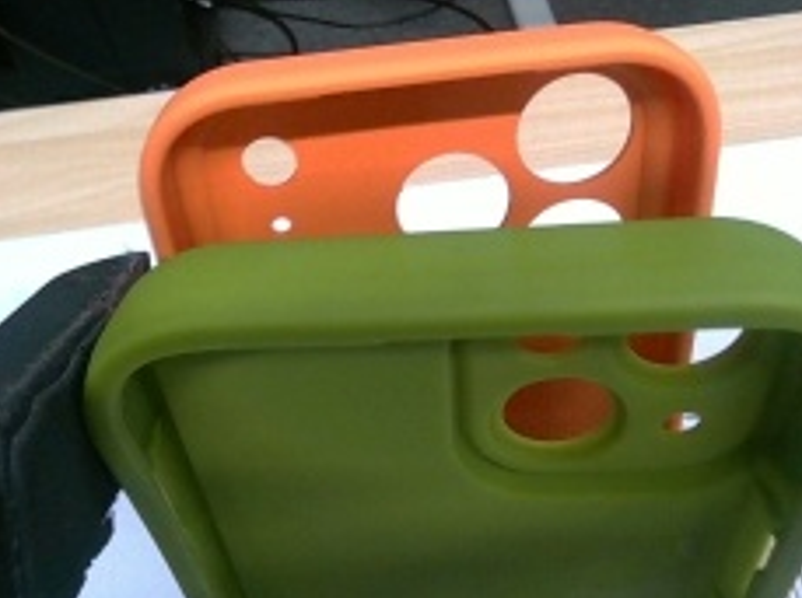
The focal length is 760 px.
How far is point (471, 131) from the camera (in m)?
0.10
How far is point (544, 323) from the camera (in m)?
0.07
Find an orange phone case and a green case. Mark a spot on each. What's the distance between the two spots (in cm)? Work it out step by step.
Orange phone case: pixel (309, 148), depth ≈ 8.8 cm
Green case: pixel (397, 533), depth ≈ 9.4 cm
Difference in the image plane ≈ 4.8 cm
Depth difference = 9.4 - 8.8 = 0.6 cm
Total distance = sqrt(difference in the image plane^2 + depth difference^2) = sqrt(4.8^2 + 0.6^2) = 4.8 cm
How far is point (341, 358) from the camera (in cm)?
7.6
